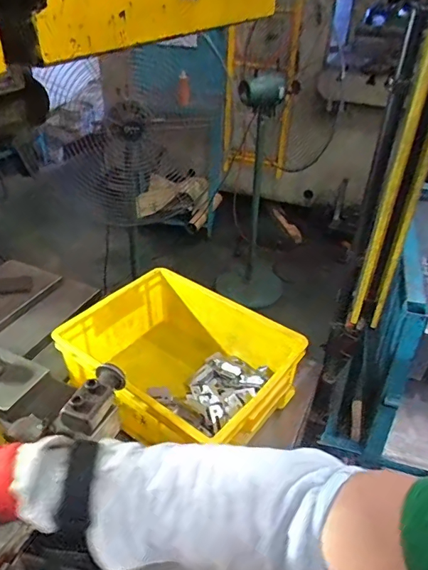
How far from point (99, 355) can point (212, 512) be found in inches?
21.86

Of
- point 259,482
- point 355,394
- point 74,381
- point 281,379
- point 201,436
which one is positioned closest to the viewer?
point 259,482

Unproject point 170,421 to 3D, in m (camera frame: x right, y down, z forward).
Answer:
(-0.057, 0.183, 0.594)

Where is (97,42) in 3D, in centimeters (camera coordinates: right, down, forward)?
(-6.3, -13.1, 24.1)

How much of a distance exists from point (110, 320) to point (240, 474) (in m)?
0.541

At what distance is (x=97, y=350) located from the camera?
819mm

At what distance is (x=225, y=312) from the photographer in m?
0.816

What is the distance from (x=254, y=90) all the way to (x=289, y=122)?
0.542 metres

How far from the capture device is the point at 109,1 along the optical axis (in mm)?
241

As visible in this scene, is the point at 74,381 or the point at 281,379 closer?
the point at 281,379

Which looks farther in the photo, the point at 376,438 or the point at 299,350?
the point at 376,438

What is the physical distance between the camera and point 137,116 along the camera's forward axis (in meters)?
1.583

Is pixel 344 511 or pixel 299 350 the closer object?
pixel 344 511

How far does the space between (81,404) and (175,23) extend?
1.410 ft

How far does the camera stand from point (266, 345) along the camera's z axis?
78.6 centimetres

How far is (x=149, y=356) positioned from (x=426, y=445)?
0.691m

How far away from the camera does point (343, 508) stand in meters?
0.287

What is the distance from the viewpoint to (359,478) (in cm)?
30.6

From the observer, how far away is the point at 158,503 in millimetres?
317

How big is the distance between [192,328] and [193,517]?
59.7cm

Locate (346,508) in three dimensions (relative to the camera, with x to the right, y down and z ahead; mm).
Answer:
(85, 144, 286)

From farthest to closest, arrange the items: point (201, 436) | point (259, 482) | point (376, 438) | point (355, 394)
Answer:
point (355, 394) → point (376, 438) → point (201, 436) → point (259, 482)

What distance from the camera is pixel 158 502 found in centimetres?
31.7
